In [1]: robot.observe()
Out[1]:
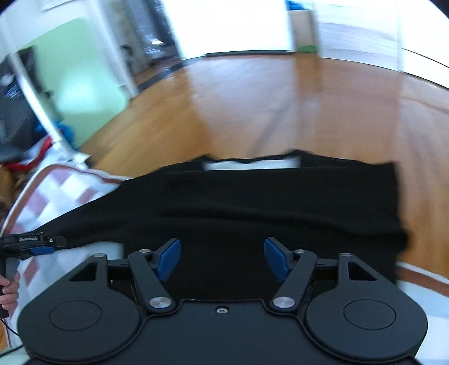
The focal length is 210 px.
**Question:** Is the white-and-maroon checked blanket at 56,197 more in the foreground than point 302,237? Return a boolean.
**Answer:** false

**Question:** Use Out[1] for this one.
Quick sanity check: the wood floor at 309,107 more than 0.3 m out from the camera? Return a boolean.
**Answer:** true

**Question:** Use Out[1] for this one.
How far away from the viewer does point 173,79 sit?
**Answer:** 1.041 m

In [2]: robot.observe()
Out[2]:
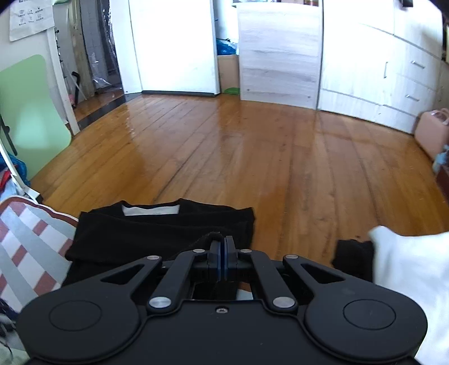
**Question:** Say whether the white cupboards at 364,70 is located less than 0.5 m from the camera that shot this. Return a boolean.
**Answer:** false

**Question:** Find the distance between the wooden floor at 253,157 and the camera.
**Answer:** 0.661 m

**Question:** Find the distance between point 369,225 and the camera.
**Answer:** 0.423 m

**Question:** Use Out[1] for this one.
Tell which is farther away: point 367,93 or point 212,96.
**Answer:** point 212,96

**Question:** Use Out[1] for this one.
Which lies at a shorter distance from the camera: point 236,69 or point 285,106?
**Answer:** point 285,106

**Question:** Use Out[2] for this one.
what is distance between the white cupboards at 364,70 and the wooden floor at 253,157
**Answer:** 0.851 m

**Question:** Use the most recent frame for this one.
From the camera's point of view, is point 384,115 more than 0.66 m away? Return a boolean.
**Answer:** true

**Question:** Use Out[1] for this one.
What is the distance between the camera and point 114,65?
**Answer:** 0.827 m

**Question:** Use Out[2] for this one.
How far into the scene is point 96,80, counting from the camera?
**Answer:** 1.927 m

